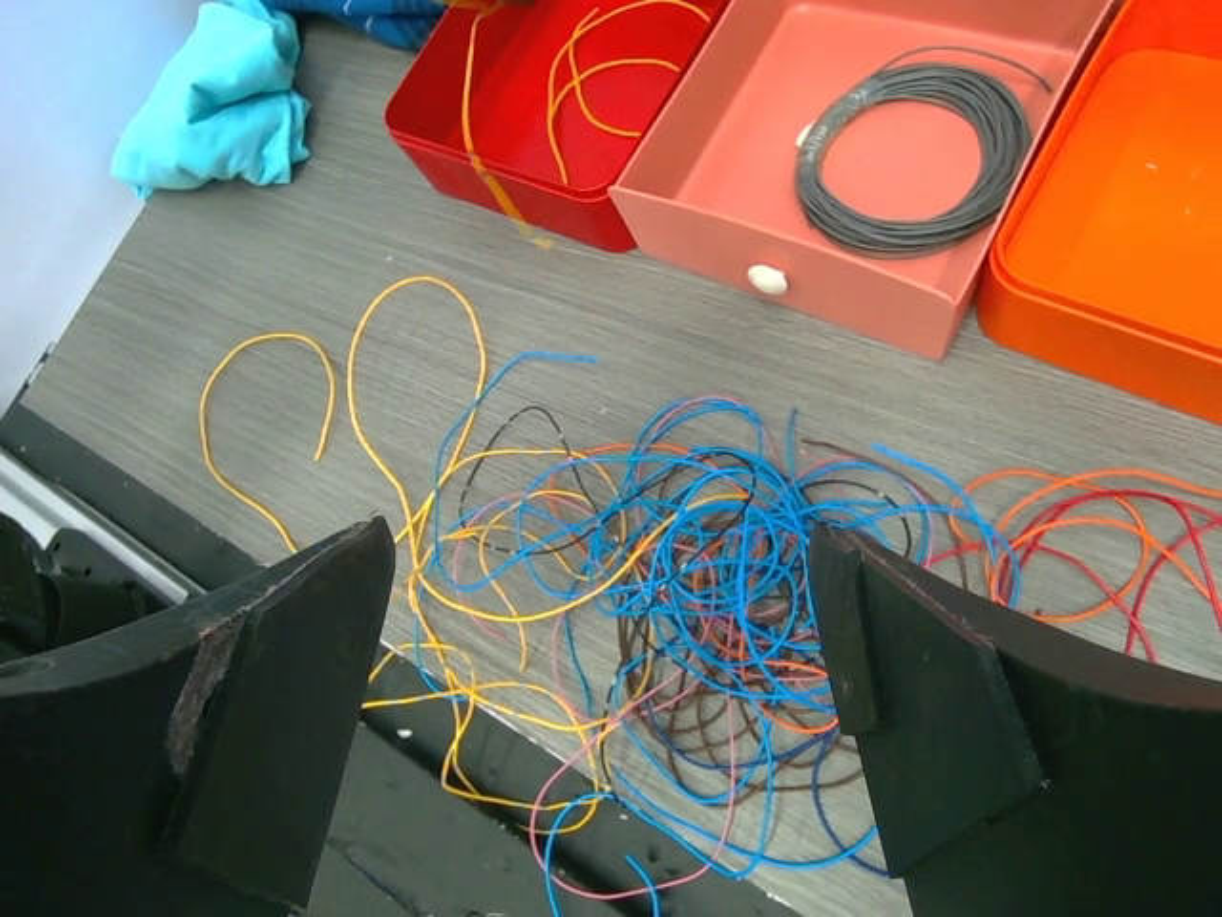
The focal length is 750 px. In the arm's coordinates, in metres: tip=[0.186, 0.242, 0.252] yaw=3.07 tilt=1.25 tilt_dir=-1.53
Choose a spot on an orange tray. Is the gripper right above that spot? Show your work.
Orange tray: pixel (1100, 287)
Where the gripper would land: (767, 655)
Error right in the picture: about 0.170 m
Error up in the picture: about 0.169 m
Picture right, in the arm's axes = (cos(yaw), sin(yaw)) = (cos(3.07), sin(3.07)) = (-0.997, 0.072)
Picture up, in the arm's axes = (-sin(yaw), cos(yaw)) = (-0.072, -0.997)
Move = error right * picture right + error up * picture up = 0.170 * (-0.997, 0.072) + 0.169 * (-0.072, -0.997) = (-0.182, -0.156) m
New position = tip + move = (0.186, 0.242) + (-0.182, -0.156) = (0.004, 0.086) m
Length of the move = sqrt((-0.182)^2 + (-0.156)^2) = 0.240 m
Lined up (within 0.02 m)? 0.240 >= 0.02, so no
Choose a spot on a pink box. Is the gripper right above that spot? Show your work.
Pink box: pixel (732, 148)
Where the gripper would land: (767, 655)
Error right in the picture: about -0.001 m
Error up in the picture: about 0.297 m
Picture right, in the arm's axes = (cos(yaw), sin(yaw)) = (cos(3.07), sin(3.07)) = (-0.997, 0.072)
Picture up, in the arm's axes = (-sin(yaw), cos(yaw)) = (-0.072, -0.997)
Move = error right * picture right + error up * picture up = -0.001 * (-0.997, 0.072) + 0.297 * (-0.072, -0.997) = (-0.020, -0.296) m
New position = tip + move = (0.186, 0.242) + (-0.020, -0.296) = (0.166, -0.054) m
Length of the move = sqrt((-0.020)^2 + (-0.296)^2) = 0.297 m
Lined up (within 0.02 m)? 0.297 >= 0.02, so no
